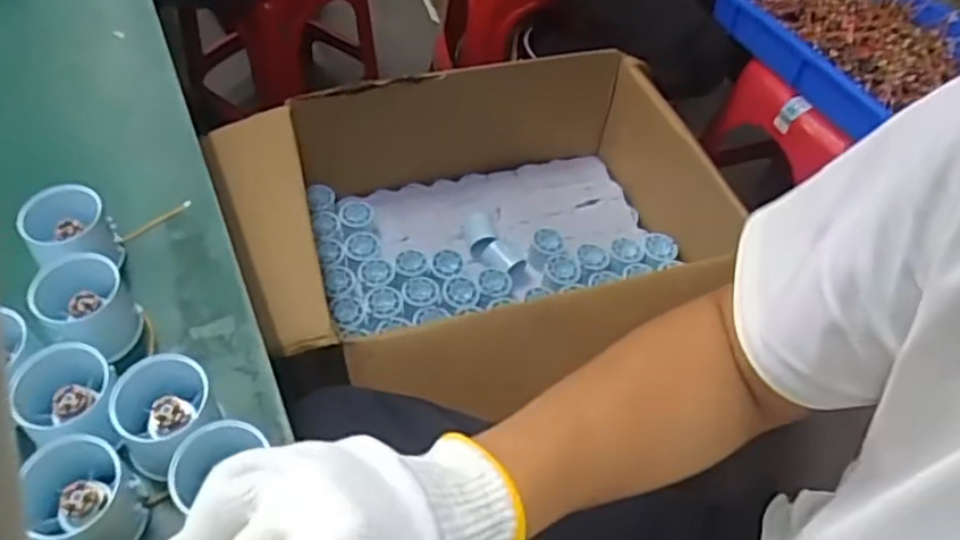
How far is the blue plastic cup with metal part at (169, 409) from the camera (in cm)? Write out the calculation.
Endpoints: (201, 365), (128, 457)
Actual size: about 6.6 cm
Size in the image = sqrt((201 - 128)^2 + (457 - 365)^2) = 117 px
Focal length: about 710 px
Distance = focal length * actual size / size in the image = 710 * 6.6 / 117 = 40.1 cm
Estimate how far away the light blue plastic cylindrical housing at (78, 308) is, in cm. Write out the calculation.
Endpoints: (27, 309), (142, 310)
Actual size: about 7.1 cm
Size in the image = sqrt((142 - 27)^2 + (310 - 309)^2) = 115 px
Distance = focal length * actual size / size in the image = 710 * 7.1 / 115 = 43.8 cm
